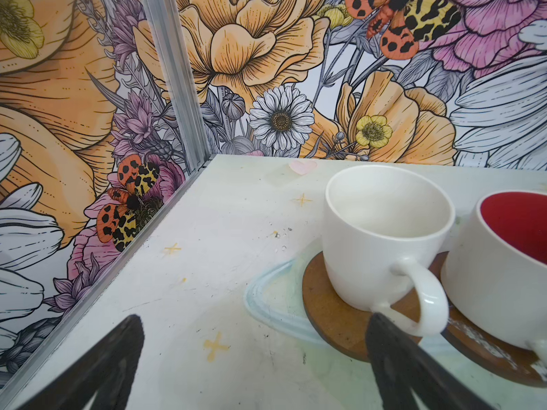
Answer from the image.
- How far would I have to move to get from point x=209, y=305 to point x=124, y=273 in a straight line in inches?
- ~4.8 inches
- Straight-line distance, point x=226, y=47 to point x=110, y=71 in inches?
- ~7.7 inches
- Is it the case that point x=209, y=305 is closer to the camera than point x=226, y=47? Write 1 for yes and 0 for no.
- 1
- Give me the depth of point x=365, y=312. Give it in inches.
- ~8.4 inches
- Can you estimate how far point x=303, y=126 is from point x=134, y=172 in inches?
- ~12.4 inches
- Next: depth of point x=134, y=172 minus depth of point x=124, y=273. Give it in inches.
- ~3.7 inches
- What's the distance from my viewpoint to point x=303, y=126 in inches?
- ~17.8 inches
